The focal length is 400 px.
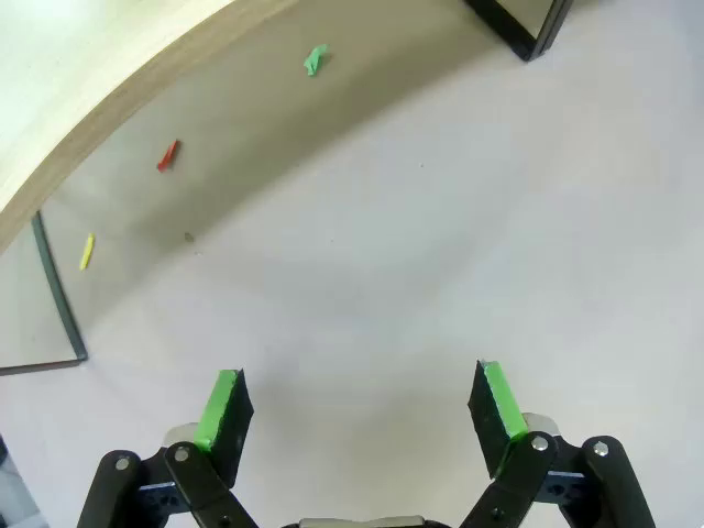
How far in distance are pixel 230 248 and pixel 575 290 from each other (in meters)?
0.222

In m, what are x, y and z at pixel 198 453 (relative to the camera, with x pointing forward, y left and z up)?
(0.089, 0.039, -0.047)

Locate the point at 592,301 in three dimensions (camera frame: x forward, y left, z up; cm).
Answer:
(21.9, -15.1, -2.0)

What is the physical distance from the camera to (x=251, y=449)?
0.238m

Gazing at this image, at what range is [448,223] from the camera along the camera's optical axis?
0.235 metres

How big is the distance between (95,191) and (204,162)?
4.13 inches

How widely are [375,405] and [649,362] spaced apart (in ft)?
0.615

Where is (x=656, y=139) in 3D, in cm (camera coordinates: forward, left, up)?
(22.0, -22.2, 9.5)

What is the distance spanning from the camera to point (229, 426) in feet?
0.369

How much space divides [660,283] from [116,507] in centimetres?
30.3

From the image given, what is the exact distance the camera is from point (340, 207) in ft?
0.800

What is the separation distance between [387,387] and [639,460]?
0.192 meters

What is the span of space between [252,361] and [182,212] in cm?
11.3

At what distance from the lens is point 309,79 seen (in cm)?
25.4

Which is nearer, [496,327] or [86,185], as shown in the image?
[496,327]

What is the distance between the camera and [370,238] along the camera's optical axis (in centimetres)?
24.0

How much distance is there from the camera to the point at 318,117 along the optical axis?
25.1 cm

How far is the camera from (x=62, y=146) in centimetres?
9.8

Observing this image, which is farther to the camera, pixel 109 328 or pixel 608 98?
pixel 109 328

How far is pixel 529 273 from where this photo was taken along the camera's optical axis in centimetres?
22.6

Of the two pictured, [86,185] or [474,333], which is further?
[86,185]
